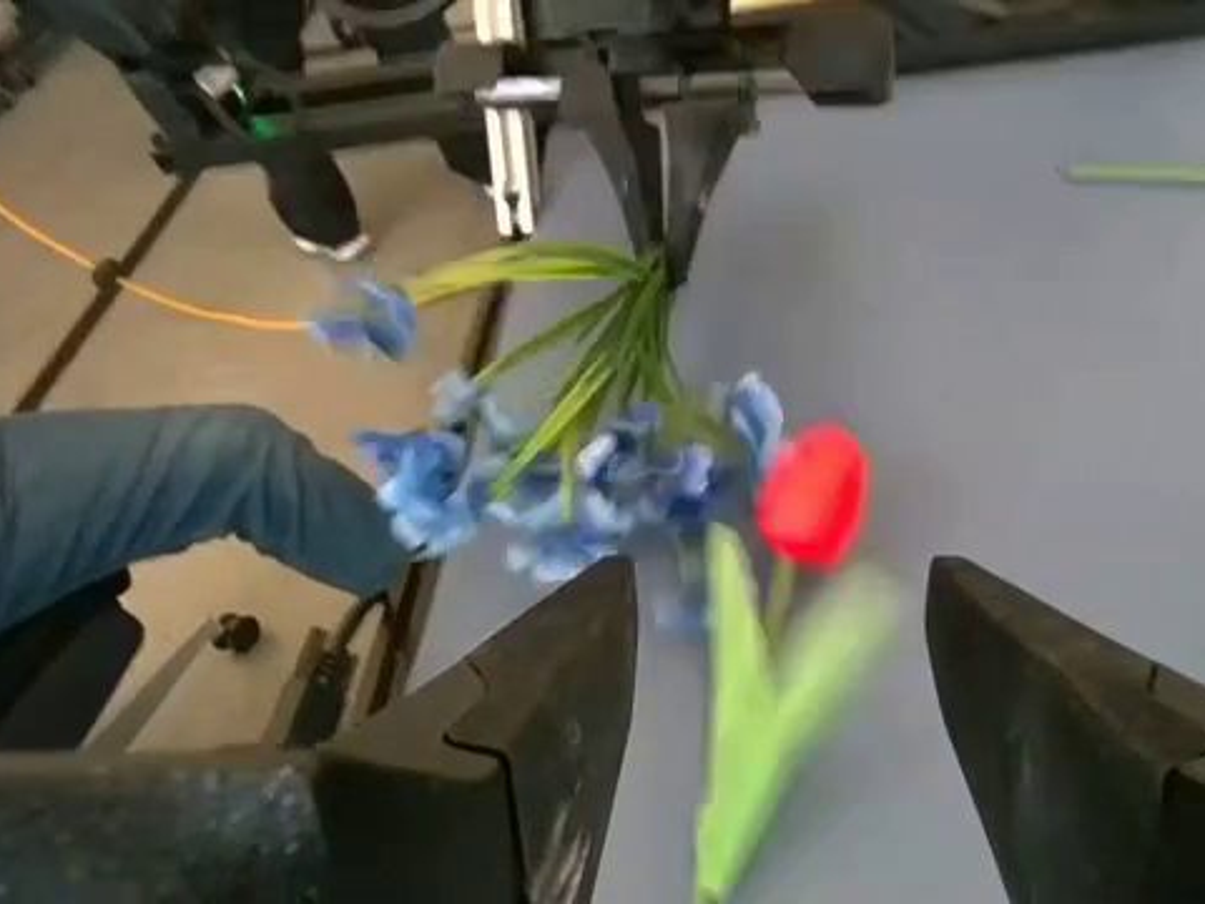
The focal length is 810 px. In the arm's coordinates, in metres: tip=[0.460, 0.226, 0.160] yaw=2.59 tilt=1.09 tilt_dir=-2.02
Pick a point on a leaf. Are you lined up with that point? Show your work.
Leaf: at (774, 711)
Where the gripper would land, going straight down: (866, 884)
Gap right in the picture: about -0.020 m
Gap up in the picture: about 0.043 m
Picture right, in the arm's axes = (cos(yaw), sin(yaw)) = (cos(2.59), sin(2.59)) = (-0.852, 0.524)
Picture up, in the arm's axes = (-sin(yaw), cos(yaw)) = (-0.524, -0.852)
Move = gap right * picture right + gap up * picture up = -0.020 * (-0.852, 0.524) + 0.043 * (-0.524, -0.852) = (-0.005, -0.047) m
Goal = tip + move = (0.460, 0.226) + (-0.005, -0.047) = (0.455, 0.179) m
Distance to move = sqrt((-0.005)^2 + (-0.047)^2) = 0.047 m
Lined up (within 0.02 m)? 0.047 >= 0.02, so no
